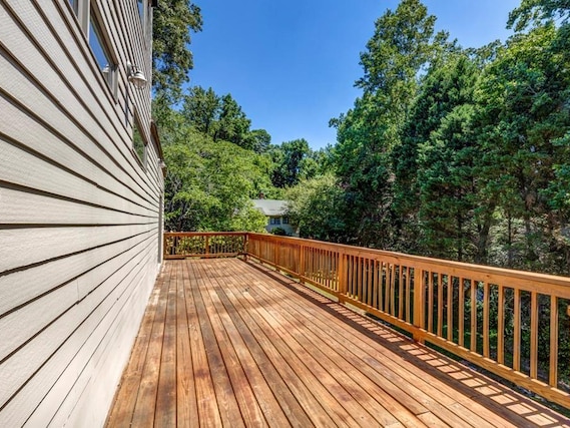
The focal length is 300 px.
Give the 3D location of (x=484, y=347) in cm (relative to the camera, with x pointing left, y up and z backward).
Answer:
(-166, -111, -239)

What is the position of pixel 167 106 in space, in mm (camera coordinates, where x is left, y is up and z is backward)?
(5356, 4931, -13827)

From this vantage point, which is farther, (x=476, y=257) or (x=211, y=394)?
(x=476, y=257)

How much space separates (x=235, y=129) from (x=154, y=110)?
15.7 m

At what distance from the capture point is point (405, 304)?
3.35 meters

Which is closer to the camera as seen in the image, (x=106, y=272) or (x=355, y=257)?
(x=106, y=272)

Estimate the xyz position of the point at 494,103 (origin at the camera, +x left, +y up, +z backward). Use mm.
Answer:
(-6727, 3538, -9187)

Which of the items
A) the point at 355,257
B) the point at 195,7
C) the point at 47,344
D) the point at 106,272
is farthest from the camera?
the point at 195,7

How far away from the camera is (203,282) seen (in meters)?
6.13

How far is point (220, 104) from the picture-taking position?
90.4 feet

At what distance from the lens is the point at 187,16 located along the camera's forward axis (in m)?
13.3

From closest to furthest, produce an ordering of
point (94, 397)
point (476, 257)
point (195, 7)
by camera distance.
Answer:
point (94, 397) < point (476, 257) < point (195, 7)

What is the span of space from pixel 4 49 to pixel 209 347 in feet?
9.23

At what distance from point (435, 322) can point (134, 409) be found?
1089 centimetres

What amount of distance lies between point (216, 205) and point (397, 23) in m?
13.6

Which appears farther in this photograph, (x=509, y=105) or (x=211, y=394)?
(x=509, y=105)

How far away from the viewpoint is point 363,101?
17.0m

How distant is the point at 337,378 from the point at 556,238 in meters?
9.25

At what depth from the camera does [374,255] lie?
12.1ft

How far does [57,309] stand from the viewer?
123 cm

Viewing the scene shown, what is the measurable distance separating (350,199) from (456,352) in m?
13.9

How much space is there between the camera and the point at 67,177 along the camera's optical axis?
1.36 metres

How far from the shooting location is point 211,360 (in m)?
2.73
